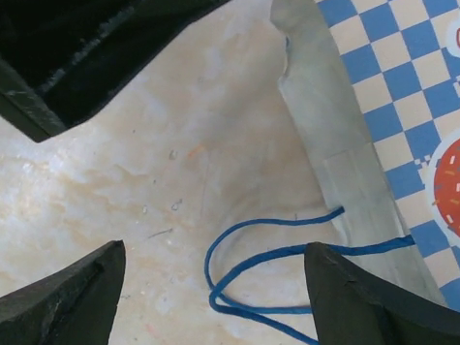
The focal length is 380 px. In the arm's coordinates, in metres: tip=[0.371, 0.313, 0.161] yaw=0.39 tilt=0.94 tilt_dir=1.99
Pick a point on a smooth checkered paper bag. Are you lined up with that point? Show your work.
Smooth checkered paper bag: pixel (434, 33)
Spot straight below the gripper: (224, 233)
Gap right in the image ≈ 0.081 m
Gap up in the image ≈ 0.078 m
Image right, in the arm's axes = (cos(yaw), sin(yaw)) = (cos(0.39), sin(0.39)) = (0.925, 0.380)
Image up, in the arm's axes = (-sin(yaw), cos(yaw)) = (-0.380, 0.925)
Move = gap right × image right + gap up × image up = 0.081 × (0.925, 0.380) + 0.078 × (-0.380, 0.925) = (0.045, 0.103) m
Goal = tip + move = (0.371, 0.313) + (0.045, 0.103) = (0.416, 0.416) m
Distance to move = √(0.045² + 0.103²) = 0.112 m
Lined up (within 0.02 m)? 0.112 ≥ 0.02, so no
